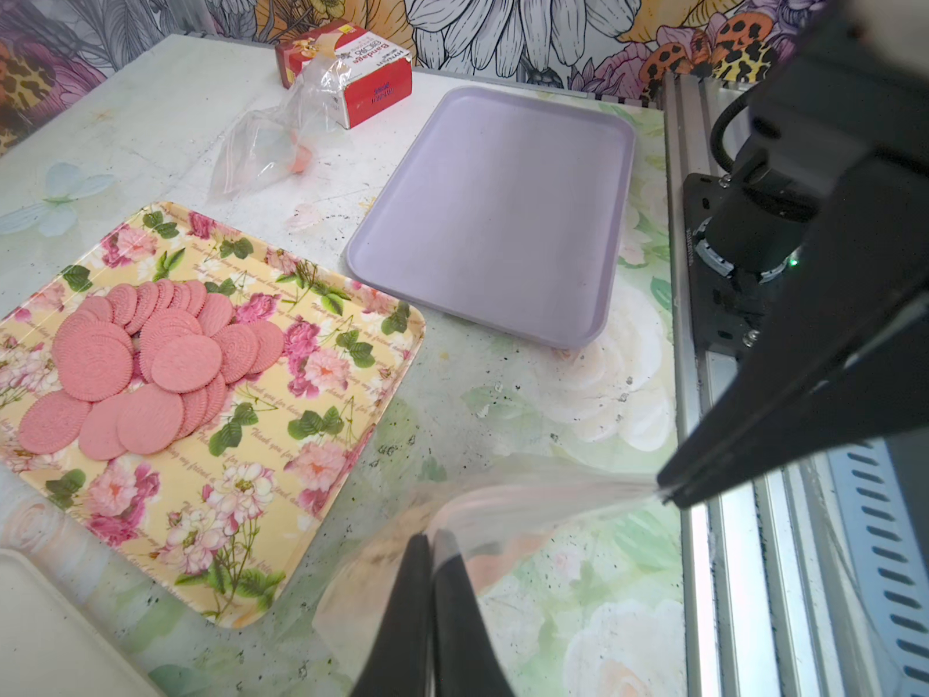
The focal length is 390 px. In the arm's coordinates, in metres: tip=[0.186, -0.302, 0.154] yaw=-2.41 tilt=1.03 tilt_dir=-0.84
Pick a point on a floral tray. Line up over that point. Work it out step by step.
Floral tray: pixel (312, 482)
Where the gripper would land: (436, 581)
Offset right in the image ≈ -0.079 m
Offset up in the image ≈ 0.051 m
Image right, in the arm's axes = (cos(yaw), sin(yaw)) = (cos(-2.41), sin(-2.41)) = (-0.744, -0.668)
Image up, in the arm's axes = (-sin(yaw), cos(yaw)) = (0.668, -0.744)
Move = offset right × image right + offset up × image up = -0.079 × (-0.744, -0.668) + 0.051 × (0.668, -0.744) = (0.093, 0.015) m
Target = tip + move = (0.186, -0.302) + (0.093, 0.015) = (0.279, -0.287) m
Distance to move = √(0.093² + 0.015²) = 0.094 m
Lined up before moving (within 0.02 m)? 0.094 ≥ 0.02, so no
